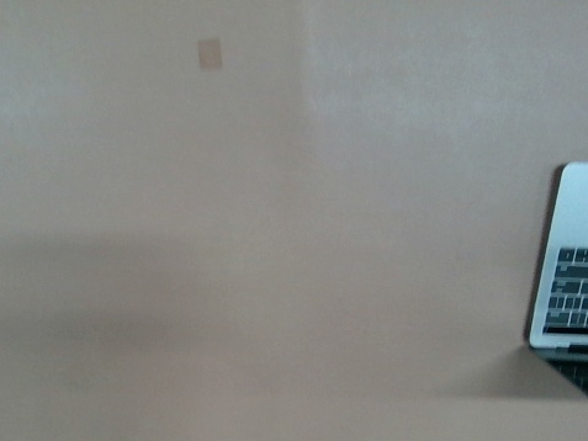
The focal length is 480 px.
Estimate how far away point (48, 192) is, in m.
0.541
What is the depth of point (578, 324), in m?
0.548
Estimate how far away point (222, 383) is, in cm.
59.3
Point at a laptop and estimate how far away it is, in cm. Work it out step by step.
Pixel: (578, 327)
Edge pixels: (579, 163), (579, 386)
Apparent span = 386 − 163 = 223 px
Actual span ≈ 23.5 cm
Depth = focal length × actual span / apparent span = 480 × 23.5 / 223 = 50.6 cm
